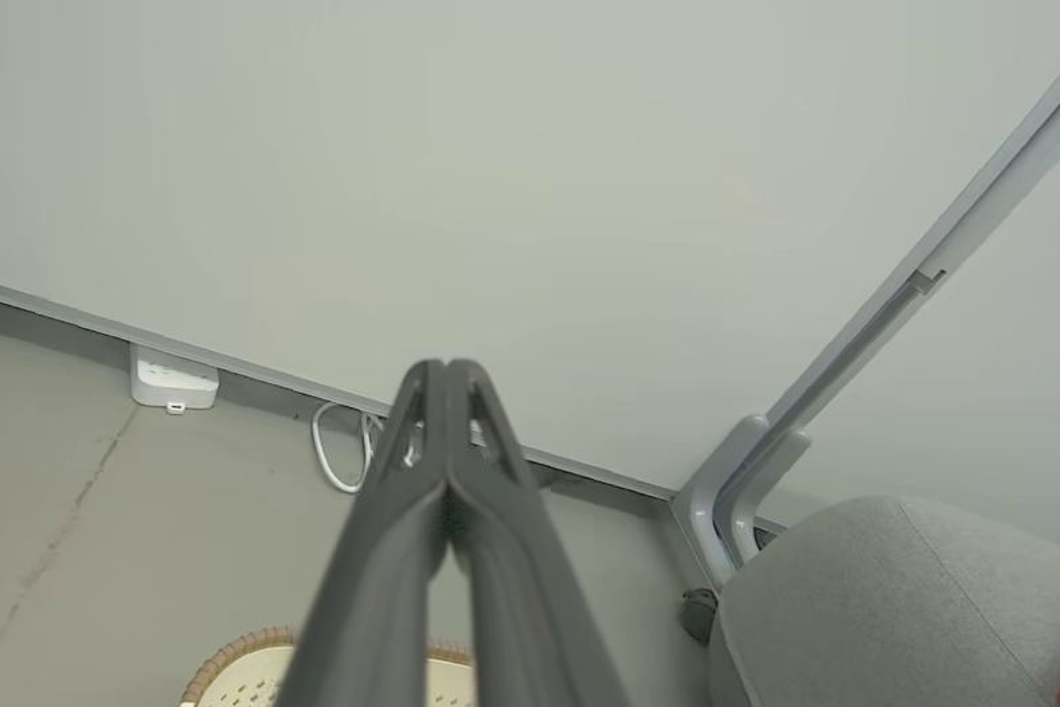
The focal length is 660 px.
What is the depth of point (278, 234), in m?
0.684
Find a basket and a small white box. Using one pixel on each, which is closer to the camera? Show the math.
Basket: pixel (246, 664), depth: about 43.0 cm
Small white box: pixel (175, 385), depth: about 76.2 cm
Compare the depths: 43.0 < 76.2
Closer to the camera: basket
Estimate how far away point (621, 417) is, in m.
0.857
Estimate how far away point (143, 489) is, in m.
0.667
